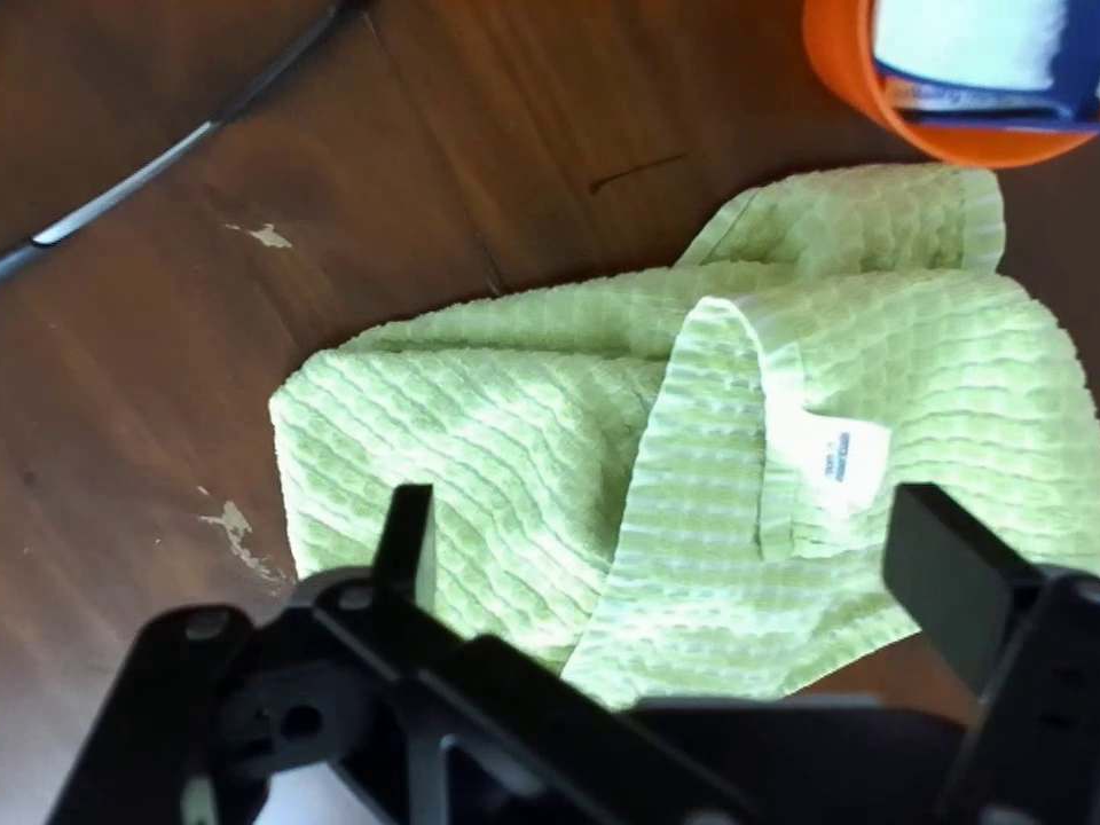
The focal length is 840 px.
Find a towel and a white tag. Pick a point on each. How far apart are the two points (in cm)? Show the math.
Towel: pixel (666, 422), depth: about 26.2 cm
White tag: pixel (834, 448), depth: about 24.1 cm
Gap in the image plane: about 4.5 cm
Depth gap = 26.2 - 24.1 = 2.1 cm
Total distance = sqrt(gap in the image plane^2 + depth gap^2) = sqrt(4.5^2 + 2.1^2) = 5.0 cm
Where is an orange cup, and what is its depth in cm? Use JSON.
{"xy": [1002, 150], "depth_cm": 19.8}
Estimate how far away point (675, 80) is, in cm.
27.6
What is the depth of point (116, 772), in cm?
8.4
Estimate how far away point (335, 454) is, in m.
0.31
